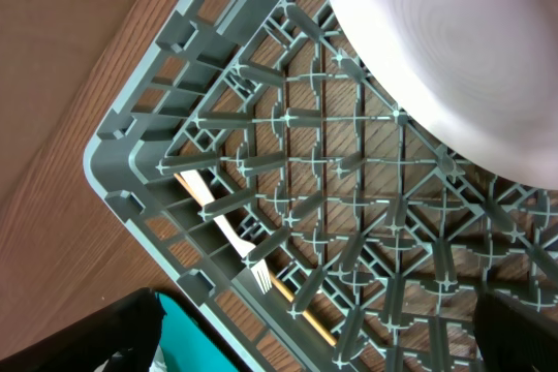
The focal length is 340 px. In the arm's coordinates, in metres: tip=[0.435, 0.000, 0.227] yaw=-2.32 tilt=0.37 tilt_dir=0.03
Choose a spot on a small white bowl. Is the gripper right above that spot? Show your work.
Small white bowl: pixel (517, 75)
Spot straight below the gripper: (383, 183)
Gap right in the picture: about 0.076 m
Gap up in the picture: about 0.079 m
Picture right, in the arm's axes = (cos(yaw), sin(yaw)) = (cos(-2.32), sin(-2.32)) = (-0.681, -0.732)
Picture up, in the arm's axes = (-sin(yaw), cos(yaw)) = (0.732, -0.681)
Move = gap right * picture right + gap up * picture up = 0.076 * (-0.681, -0.732) + 0.079 * (0.732, -0.681) = (0.006, -0.109) m
Goal = tip + move = (0.435, 0.000) + (0.006, -0.109) = (0.441, -0.109) m
Distance to move = sqrt(0.006^2 + (-0.109)^2) = 0.109 m
Lined up (within 0.02 m)? 0.109 >= 0.02, so no
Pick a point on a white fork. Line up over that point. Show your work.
White fork: pixel (261, 275)
Spot straight below the gripper: (383, 183)
Gap right in the picture: about -0.112 m
Gap up in the picture: about -0.093 m
Picture right, in the arm's axes = (cos(yaw), sin(yaw)) = (cos(-2.32), sin(-2.32)) = (-0.681, -0.732)
Picture up, in the arm's axes = (-sin(yaw), cos(yaw)) = (0.732, -0.681)
Move = gap right * picture right + gap up * picture up = -0.112 * (-0.681, -0.732) + (-0.093) * (0.732, -0.681) = (0.008, 0.145) m
Goal = tip + move = (0.435, 0.000) + (0.008, 0.145) = (0.443, 0.145) m
Distance to move = sqrt(0.008^2 + 0.145^2) = 0.145 m
Lined up to begin with (within 0.02 m)? 0.145 >= 0.02, so no
